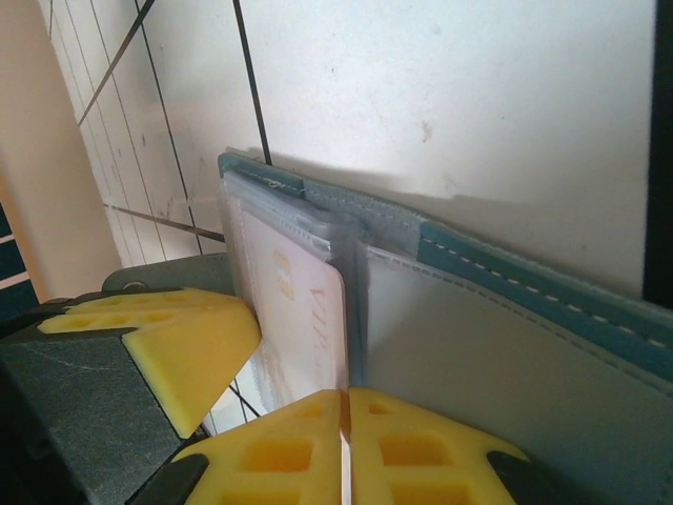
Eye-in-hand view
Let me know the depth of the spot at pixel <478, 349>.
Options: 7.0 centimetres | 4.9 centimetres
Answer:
7.0 centimetres
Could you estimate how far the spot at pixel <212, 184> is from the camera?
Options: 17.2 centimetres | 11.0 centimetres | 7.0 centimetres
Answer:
17.2 centimetres
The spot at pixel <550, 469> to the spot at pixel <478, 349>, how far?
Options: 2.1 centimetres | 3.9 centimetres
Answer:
2.1 centimetres
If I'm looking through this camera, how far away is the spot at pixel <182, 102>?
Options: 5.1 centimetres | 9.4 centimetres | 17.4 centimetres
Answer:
17.4 centimetres
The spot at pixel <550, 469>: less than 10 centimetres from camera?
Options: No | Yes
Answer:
Yes
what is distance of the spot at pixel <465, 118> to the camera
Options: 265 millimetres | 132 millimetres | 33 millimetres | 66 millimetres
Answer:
66 millimetres
